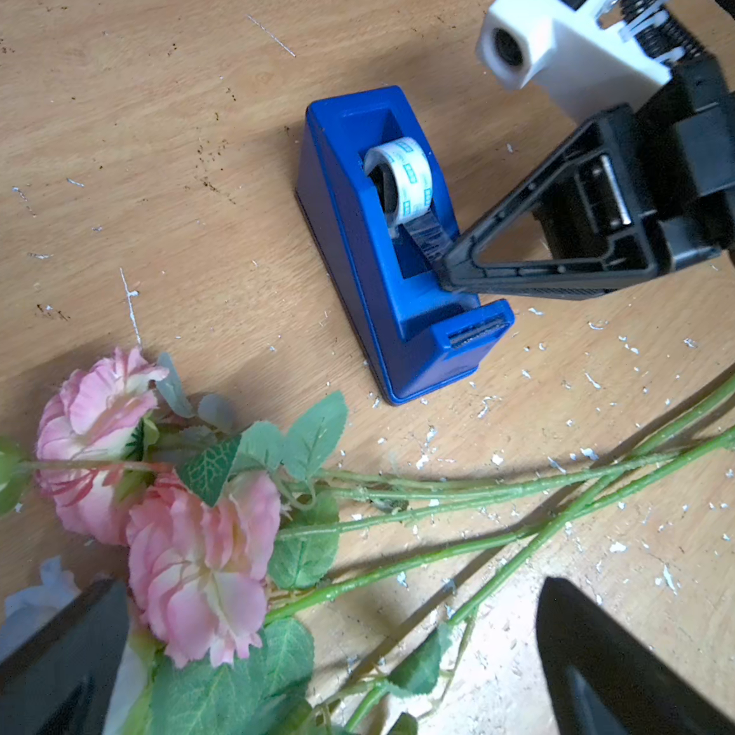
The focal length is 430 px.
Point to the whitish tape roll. (408, 171)
